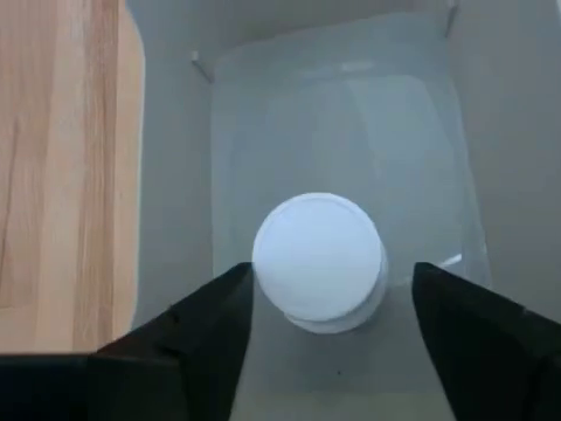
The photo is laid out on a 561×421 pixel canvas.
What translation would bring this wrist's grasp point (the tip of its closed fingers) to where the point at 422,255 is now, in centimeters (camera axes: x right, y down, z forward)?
(4.7, 0.0, 5.2)

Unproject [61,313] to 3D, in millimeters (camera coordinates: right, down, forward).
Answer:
(-114, 54, 200)

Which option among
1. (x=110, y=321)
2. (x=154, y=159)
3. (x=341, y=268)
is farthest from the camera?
(x=110, y=321)

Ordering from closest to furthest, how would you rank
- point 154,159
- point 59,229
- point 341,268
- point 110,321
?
point 341,268 < point 154,159 < point 110,321 < point 59,229

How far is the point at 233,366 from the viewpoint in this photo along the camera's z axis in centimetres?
8.5

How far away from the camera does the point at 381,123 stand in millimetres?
179

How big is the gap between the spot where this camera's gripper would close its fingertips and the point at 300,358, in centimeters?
7.1

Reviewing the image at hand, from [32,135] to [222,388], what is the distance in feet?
0.740

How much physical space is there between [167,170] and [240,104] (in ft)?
0.206

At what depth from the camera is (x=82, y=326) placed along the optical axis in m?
0.195

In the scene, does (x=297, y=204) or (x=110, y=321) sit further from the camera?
(x=110, y=321)

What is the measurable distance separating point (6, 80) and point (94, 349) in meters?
0.187

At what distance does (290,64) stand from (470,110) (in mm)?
92

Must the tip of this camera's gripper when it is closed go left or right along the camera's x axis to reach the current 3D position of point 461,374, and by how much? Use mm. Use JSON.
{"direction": "right", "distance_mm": 24}

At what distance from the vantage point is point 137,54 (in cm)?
22.9

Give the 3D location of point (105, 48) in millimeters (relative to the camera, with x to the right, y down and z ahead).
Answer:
(-108, -100, 236)

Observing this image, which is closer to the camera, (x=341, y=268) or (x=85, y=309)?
(x=341, y=268)

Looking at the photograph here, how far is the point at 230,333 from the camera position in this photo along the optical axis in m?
0.083

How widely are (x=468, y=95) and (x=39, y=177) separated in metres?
0.235

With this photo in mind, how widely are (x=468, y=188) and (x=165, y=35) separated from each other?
148 mm

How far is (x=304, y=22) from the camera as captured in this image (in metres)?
0.200

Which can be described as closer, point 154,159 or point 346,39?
point 154,159

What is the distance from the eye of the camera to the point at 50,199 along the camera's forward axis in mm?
219

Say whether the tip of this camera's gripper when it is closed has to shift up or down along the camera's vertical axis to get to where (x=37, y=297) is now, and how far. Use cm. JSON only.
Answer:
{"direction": "down", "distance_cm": 2.8}

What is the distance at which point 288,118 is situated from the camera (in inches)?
7.57

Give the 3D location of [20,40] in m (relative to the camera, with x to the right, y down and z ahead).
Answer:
(-0.174, -0.114, 0.258)

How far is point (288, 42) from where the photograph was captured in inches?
7.99
